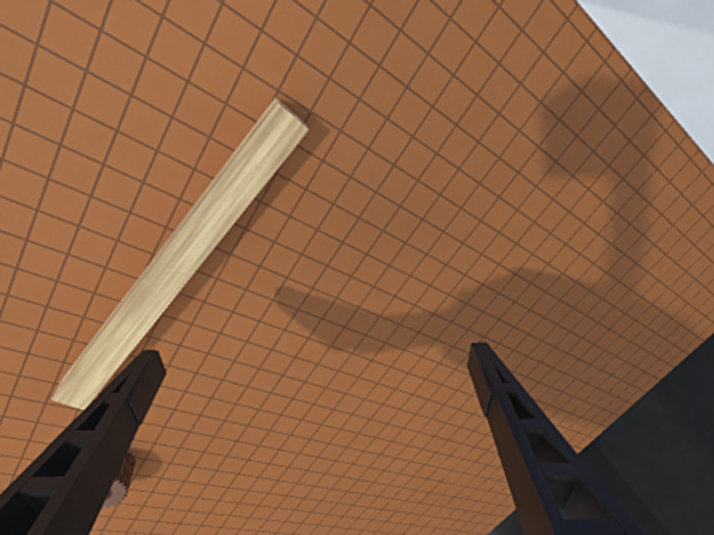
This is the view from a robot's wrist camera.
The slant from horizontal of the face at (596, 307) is 0°.
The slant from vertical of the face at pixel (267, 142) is 90°.
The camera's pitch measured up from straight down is 33°.
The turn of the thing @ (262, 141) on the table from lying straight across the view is 47°.
